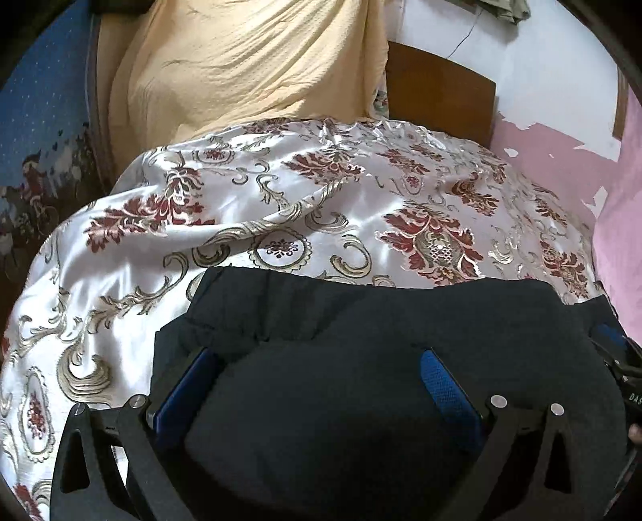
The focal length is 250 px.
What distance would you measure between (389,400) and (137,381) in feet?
0.562

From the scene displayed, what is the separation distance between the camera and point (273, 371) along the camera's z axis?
0.109m

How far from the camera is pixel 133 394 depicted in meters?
0.127

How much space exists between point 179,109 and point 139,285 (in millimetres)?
749

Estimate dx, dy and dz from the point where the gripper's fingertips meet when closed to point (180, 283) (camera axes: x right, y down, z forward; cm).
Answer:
(-12.7, -3.0, 7.5)

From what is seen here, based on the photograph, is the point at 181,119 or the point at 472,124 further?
the point at 472,124

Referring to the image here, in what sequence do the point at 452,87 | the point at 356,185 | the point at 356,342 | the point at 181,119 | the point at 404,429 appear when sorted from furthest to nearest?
the point at 452,87 > the point at 181,119 > the point at 356,185 > the point at 356,342 > the point at 404,429

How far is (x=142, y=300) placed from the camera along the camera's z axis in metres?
0.184

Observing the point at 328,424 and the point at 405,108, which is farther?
the point at 405,108

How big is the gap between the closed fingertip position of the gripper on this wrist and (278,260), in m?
0.121

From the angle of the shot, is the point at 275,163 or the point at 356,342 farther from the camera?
the point at 275,163

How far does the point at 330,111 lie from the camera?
830mm

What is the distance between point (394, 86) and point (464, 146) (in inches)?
18.80

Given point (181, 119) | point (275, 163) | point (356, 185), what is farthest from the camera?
point (181, 119)

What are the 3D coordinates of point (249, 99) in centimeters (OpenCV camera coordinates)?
(-22.4, -60.0, 64.2)

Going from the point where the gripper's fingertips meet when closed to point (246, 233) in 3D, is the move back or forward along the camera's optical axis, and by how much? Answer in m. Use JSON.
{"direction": "forward", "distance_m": 0.099}

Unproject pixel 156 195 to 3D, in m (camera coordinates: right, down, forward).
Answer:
(-0.206, -0.108, 0.256)

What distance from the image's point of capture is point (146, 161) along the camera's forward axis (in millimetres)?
280

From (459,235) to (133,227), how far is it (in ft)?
1.302

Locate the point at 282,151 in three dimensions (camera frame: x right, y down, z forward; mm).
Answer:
(-65, -240, 416)

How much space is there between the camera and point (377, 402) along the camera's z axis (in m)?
0.095

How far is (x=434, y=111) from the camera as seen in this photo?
1018 mm

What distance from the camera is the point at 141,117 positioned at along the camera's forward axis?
567mm

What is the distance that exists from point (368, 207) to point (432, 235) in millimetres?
95

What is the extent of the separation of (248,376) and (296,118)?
793 millimetres

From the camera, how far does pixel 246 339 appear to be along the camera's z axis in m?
0.124

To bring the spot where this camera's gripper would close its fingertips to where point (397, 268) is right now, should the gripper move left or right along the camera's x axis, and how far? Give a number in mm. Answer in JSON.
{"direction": "right", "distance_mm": 87}
